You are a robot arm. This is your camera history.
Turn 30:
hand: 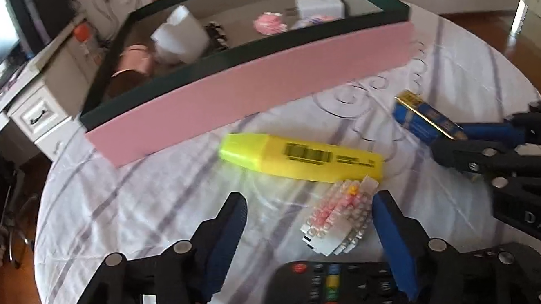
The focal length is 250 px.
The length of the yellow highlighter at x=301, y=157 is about 10 centimetres.
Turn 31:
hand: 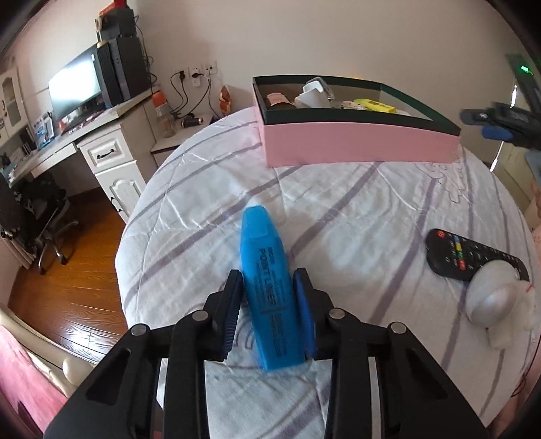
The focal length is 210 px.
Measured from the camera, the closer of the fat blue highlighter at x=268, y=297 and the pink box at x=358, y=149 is the fat blue highlighter.
